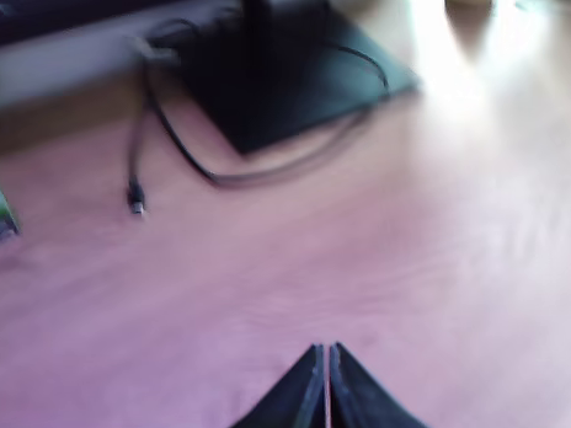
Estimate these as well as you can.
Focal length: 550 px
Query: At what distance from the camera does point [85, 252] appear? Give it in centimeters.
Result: around 35.7 centimetres
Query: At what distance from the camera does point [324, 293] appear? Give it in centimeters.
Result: around 33.6 centimetres
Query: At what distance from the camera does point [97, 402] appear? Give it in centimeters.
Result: around 28.8 centimetres
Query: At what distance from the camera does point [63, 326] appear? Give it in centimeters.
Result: around 32.0 centimetres
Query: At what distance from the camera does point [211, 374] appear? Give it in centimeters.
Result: around 29.9 centimetres
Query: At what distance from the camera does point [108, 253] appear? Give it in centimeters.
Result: around 35.7 centimetres
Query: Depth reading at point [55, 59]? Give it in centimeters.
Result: around 46.0 centimetres
